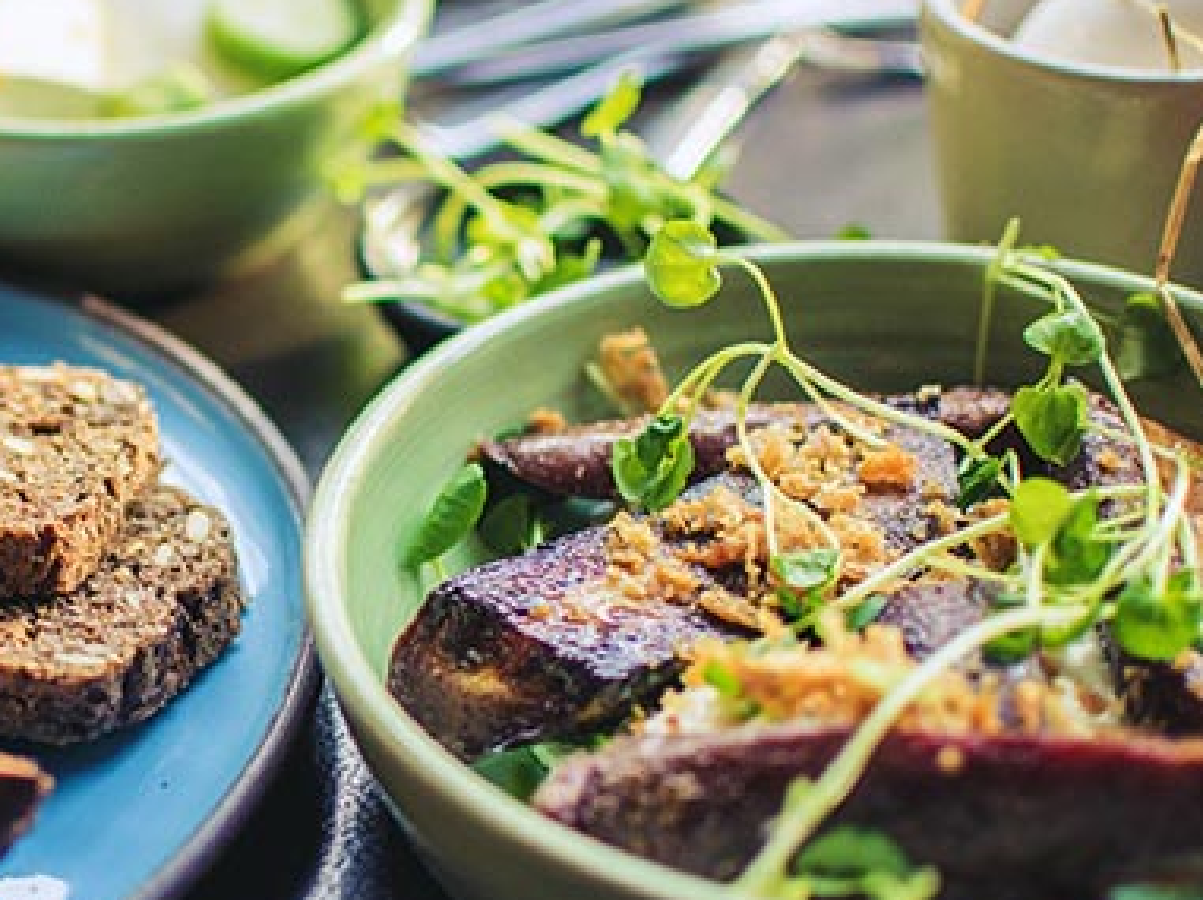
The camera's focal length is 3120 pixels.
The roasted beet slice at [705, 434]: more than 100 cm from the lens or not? No.
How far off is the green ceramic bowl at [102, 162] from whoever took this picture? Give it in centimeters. 58.0 cm.
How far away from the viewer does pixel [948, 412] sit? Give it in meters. 0.502 m.
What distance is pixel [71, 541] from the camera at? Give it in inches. 19.7 in.
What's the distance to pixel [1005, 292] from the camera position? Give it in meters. 0.514 m.
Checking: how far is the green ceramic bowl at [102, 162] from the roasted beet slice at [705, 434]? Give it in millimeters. 136 mm.
